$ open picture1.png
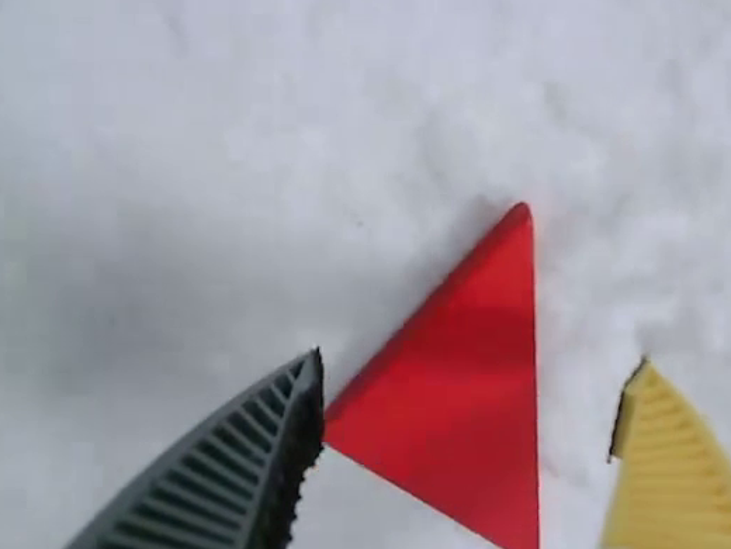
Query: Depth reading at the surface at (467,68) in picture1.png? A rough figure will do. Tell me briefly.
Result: 0.11 metres.
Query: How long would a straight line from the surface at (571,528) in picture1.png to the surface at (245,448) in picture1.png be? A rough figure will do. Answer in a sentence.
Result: It comes to 0.11 metres.
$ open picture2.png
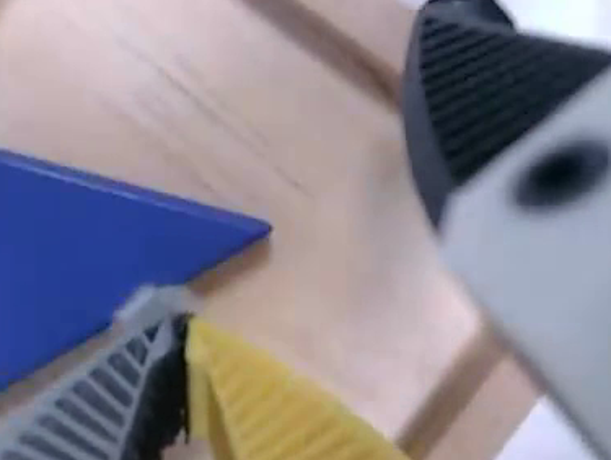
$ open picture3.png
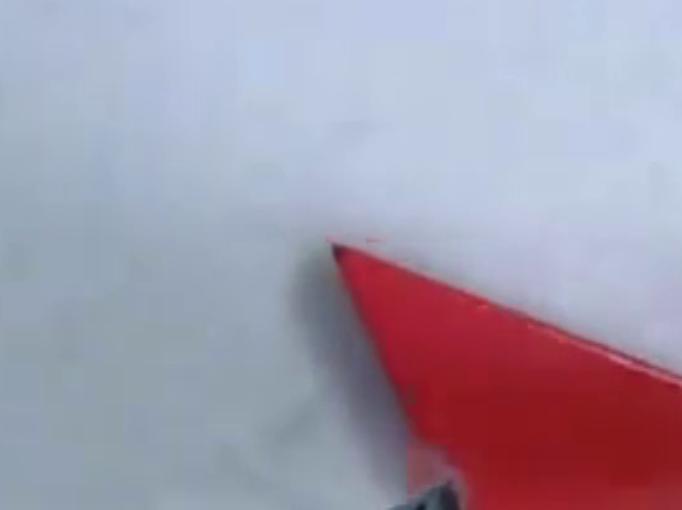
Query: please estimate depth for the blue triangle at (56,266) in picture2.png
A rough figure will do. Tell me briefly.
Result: Around 0.11 metres.
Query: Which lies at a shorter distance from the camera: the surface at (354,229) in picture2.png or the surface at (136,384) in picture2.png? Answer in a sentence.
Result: The surface at (136,384) in picture2.png is in front.
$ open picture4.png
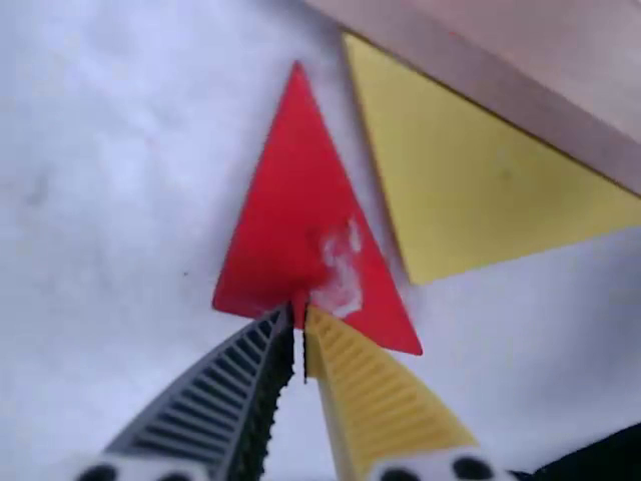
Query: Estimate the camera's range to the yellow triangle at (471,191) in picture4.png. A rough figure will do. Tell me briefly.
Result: Around 0.12 metres.
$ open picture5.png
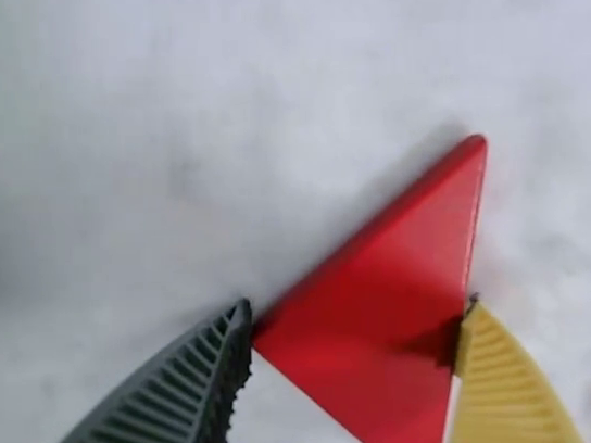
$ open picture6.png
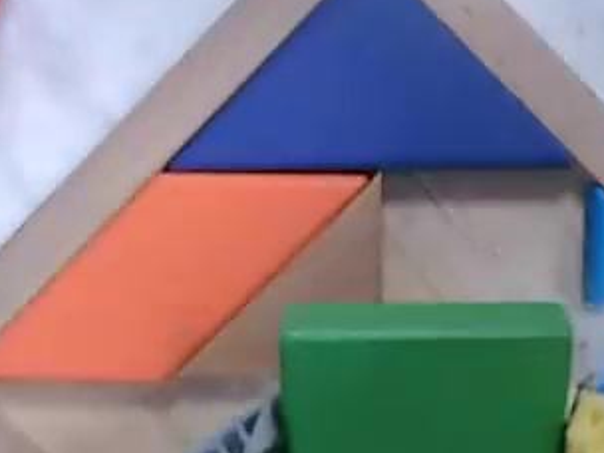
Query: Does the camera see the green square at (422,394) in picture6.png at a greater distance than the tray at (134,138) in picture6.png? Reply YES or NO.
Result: NO
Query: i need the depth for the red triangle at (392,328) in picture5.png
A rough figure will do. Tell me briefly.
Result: 0.11 metres or so.
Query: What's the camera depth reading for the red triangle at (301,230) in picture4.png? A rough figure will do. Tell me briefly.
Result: 0.12 metres or so.
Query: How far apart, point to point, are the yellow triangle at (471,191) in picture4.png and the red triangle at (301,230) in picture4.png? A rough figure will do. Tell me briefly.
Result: Just about 0.05 metres.
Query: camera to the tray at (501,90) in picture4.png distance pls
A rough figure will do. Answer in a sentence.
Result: I'd say 0.11 metres.
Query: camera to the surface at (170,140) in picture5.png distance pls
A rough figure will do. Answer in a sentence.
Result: The depth is 0.11 metres.
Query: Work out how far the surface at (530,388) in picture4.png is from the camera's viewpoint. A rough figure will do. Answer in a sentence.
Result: It's about 0.17 metres away.
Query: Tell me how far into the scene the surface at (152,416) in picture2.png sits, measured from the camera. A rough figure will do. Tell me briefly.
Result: 0.10 metres from the camera.
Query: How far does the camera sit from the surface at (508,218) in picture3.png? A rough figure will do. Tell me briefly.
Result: Estimated at 0.14 metres.
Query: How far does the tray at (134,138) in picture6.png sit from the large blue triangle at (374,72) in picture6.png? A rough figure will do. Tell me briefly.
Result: ~0.04 metres
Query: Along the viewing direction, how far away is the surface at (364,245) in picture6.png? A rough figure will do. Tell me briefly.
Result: 0.15 metres or so.
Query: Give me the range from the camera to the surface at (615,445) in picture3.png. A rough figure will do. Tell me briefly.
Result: About 0.14 metres from the camera.
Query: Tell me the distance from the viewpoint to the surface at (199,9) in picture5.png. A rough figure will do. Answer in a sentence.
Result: Its depth is about 0.10 metres.
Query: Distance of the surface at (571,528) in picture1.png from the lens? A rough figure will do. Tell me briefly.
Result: About 0.17 metres from the camera.
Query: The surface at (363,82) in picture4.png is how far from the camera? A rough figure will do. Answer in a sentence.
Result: The depth is 0.10 metres.
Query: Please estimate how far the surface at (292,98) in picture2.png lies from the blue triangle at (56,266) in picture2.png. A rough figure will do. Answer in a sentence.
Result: That's roughly 0.05 metres.
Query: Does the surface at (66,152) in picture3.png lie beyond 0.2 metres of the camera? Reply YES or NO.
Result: NO
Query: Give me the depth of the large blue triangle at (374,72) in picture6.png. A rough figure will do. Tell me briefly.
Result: 0.15 metres or so.
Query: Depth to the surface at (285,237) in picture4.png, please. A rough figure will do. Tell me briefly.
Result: Around 0.12 metres.
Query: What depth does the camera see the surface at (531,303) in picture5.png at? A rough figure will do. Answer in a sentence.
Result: That's 0.12 metres.
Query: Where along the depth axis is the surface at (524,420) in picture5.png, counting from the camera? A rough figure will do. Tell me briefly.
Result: Depth: 0.09 metres.
